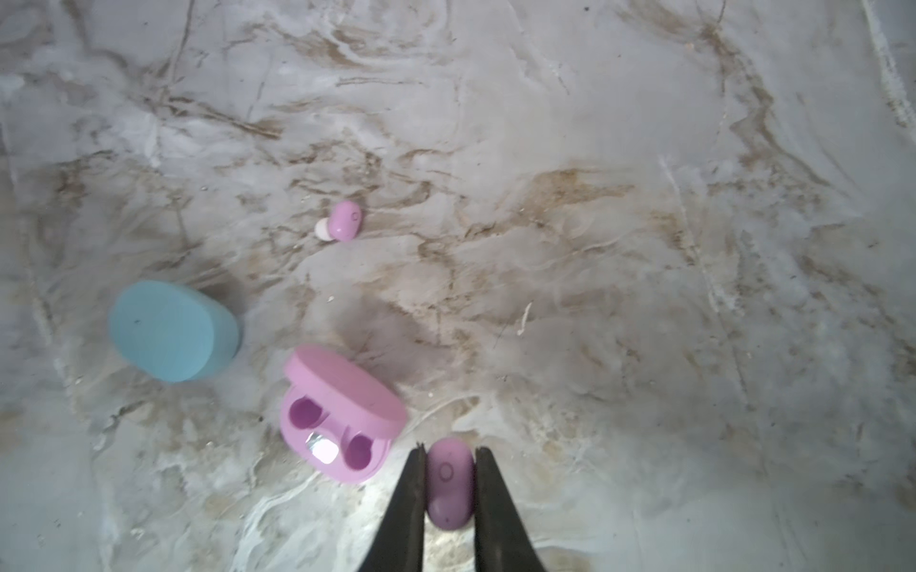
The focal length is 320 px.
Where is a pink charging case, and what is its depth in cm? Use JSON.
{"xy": [341, 413], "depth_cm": 12.8}
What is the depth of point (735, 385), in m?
0.169
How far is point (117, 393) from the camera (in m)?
0.185
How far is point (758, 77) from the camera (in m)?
0.187
